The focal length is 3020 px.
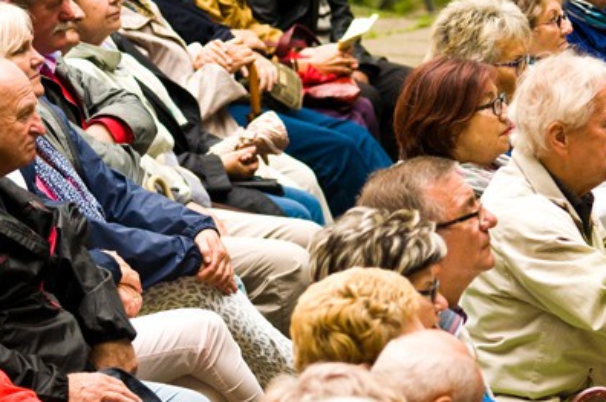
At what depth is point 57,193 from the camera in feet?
29.2

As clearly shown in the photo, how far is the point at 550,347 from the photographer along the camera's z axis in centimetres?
780

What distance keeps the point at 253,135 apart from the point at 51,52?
4.92 ft

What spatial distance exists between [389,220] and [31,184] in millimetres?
2028

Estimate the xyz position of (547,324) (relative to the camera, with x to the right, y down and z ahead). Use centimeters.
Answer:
(63, 32, 782)

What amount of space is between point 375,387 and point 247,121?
718 centimetres

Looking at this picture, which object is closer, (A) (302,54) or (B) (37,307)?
(B) (37,307)

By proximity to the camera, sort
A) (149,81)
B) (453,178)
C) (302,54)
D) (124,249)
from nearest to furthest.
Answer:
(453,178) → (124,249) → (149,81) → (302,54)

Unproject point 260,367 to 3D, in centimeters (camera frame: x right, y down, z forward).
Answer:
(-13, 51, 926)

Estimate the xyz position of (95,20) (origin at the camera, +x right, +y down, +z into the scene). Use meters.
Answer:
(-0.72, -0.63, 10.59)

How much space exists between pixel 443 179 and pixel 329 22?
23.9 feet

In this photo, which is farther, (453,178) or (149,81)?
(149,81)

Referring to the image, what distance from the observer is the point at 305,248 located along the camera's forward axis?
10382 millimetres

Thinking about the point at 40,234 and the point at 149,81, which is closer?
the point at 40,234

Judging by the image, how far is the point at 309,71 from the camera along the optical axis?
42.2 ft

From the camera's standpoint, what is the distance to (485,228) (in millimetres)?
7307

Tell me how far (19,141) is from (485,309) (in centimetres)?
130

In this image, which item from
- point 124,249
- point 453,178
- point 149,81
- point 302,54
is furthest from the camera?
point 302,54

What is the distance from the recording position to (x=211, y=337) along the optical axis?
8510mm

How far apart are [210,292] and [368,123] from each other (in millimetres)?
3853

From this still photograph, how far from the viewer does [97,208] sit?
9.32m

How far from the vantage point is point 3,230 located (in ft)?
25.1

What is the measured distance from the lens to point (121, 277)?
28.6 ft
